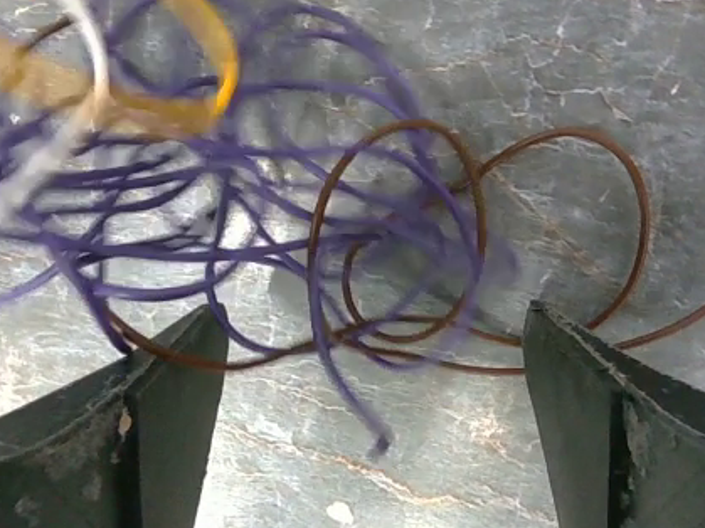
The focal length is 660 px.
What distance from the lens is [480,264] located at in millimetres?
151

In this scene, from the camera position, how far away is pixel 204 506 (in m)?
0.195

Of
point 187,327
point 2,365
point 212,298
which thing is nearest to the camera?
point 187,327

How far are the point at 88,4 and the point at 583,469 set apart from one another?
0.149 metres

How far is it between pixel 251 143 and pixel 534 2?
2.80 inches

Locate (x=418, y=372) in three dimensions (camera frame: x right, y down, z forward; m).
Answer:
(0.016, 0.027, 0.164)

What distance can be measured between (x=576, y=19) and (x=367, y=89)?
0.152ft

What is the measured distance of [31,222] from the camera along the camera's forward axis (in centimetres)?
18.1

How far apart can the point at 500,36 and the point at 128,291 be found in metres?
0.115

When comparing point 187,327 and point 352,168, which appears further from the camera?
point 352,168

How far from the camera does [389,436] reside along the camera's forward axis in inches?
6.76

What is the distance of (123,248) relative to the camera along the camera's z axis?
176 mm

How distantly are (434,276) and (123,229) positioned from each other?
0.082 m

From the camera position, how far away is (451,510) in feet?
0.571

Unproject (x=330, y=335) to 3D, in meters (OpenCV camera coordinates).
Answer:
(-0.005, 0.018, 0.167)

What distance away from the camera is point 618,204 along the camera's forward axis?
0.139 meters

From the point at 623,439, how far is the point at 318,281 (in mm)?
88

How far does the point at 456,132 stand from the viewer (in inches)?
5.66

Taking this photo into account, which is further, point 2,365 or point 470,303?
point 2,365

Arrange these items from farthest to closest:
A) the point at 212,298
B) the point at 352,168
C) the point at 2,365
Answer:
the point at 2,365 > the point at 212,298 > the point at 352,168

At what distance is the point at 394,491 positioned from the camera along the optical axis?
177 millimetres

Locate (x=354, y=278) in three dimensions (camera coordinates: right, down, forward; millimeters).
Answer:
(1, 3, 161)

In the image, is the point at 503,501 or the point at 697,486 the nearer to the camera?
the point at 697,486
